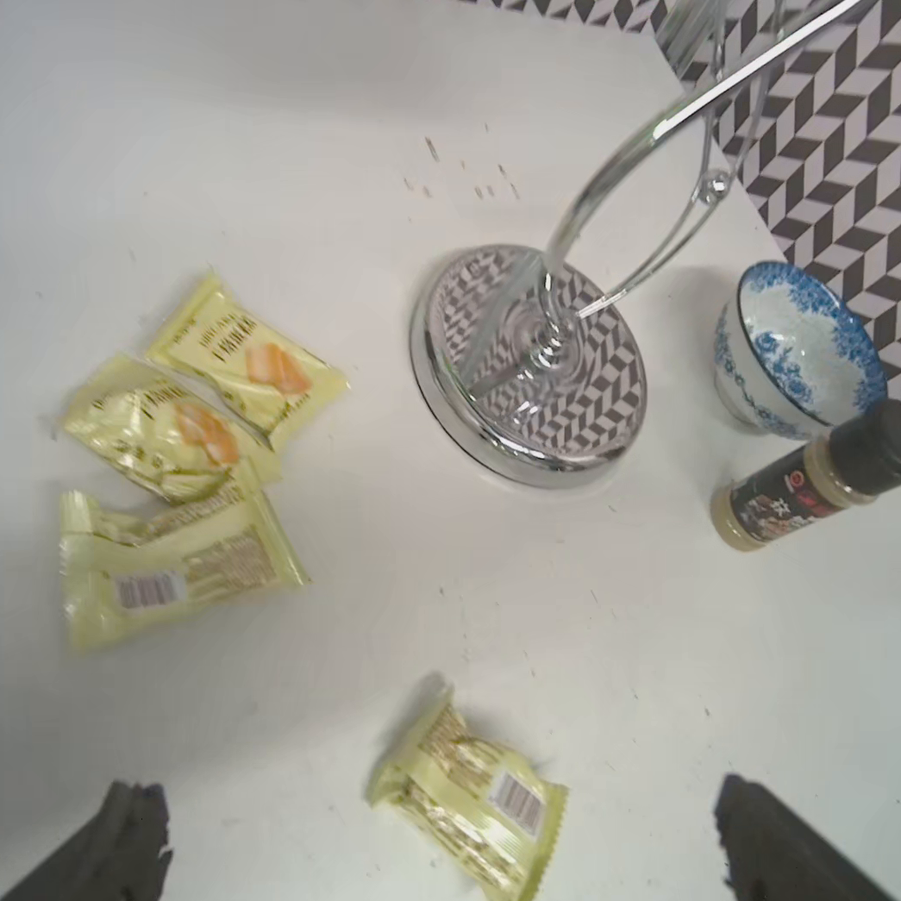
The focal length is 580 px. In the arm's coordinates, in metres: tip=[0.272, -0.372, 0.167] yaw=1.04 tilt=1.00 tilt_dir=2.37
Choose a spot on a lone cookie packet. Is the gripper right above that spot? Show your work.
Lone cookie packet: at (468, 818)
Where the gripper would land: (264, 788)
Offset right in the image ≈ 0.078 m
Offset up in the image ≈ -0.010 m
Image right, in the arm's axes = (cos(yaw), sin(yaw)) = (cos(1.04), sin(1.04)) = (0.506, 0.862)
Image up, in the arm's axes = (-sin(yaw), cos(yaw)) = (-0.862, 0.506)
Move = offset right × image right + offset up × image up = 0.078 × (0.506, 0.862) + (-0.010) × (-0.862, 0.506) = (0.048, 0.062) m
Goal = tip + move = (0.272, -0.372) + (0.048, 0.062) = (0.320, -0.310) m
Length of the move = √(0.048² + 0.062²) = 0.078 m
Lined up (within 0.02 m)? 0.078 ≥ 0.02, so no
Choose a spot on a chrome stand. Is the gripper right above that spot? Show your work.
Chrome stand: at (528, 366)
Where the gripper would land: (264, 788)
Offset right in the image ≈ 0.123 m
Offset up in the image ≈ 0.199 m
Image right, in the arm's axes = (cos(yaw), sin(yaw)) = (cos(1.04), sin(1.04)) = (0.506, 0.862)
Image up, in the arm's axes = (-sin(yaw), cos(yaw)) = (-0.862, 0.506)
Move = offset right × image right + offset up × image up = 0.123 × (0.506, 0.862) + 0.199 × (-0.862, 0.506) = (-0.109, 0.207) m
Goal = tip + move = (0.272, -0.372) + (-0.109, 0.207) = (0.163, -0.165) m
Length of the move = √((-0.109)² + 0.207²) = 0.234 m
Lined up (within 0.02 m)? 0.234 ≥ 0.02, so no
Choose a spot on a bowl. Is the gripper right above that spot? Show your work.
Bowl: at (800, 366)
Where the gripper would land: (264, 788)
Offset right in the image ≈ 0.327 m
Offset up in the image ≈ 0.239 m
Image right, in the arm's axes = (cos(yaw), sin(yaw)) = (cos(1.04), sin(1.04)) = (0.506, 0.862)
Image up, in the arm's axes = (-sin(yaw), cos(yaw)) = (-0.862, 0.506)
Move = offset right × image right + offset up × image up = 0.327 × (0.506, 0.862) + 0.239 × (-0.862, 0.506) = (-0.041, 0.403) m
Goal = tip + move = (0.272, -0.372) + (-0.041, 0.403) = (0.231, 0.031) m
Length of the move = √((-0.041)² + 0.403²) = 0.405 m
Lined up (within 0.02 m)? 0.405 ≥ 0.02, so no
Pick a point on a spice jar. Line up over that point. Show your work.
Spice jar: at (817, 482)
Where the gripper would land: (264, 788)
Offset right in the image ≈ 0.259 m
Offset up in the image ≈ 0.132 m
Image right, in the arm's axes = (cos(yaw), sin(yaw)) = (cos(1.04), sin(1.04)) = (0.506, 0.862)
Image up, in the arm's axes = (-sin(yaw), cos(yaw)) = (-0.862, 0.506)
Move = offset right × image right + offset up × image up = 0.259 × (0.506, 0.862) + 0.132 × (-0.862, 0.506) = (0.017, 0.290) m
Goal = tip + move = (0.272, -0.372) + (0.017, 0.290) = (0.289, -0.082) m
Length of the move = √(0.017² + 0.290²) = 0.290 m
Lined up before the move (within 0.02 m)? 0.290 ≥ 0.02, so no
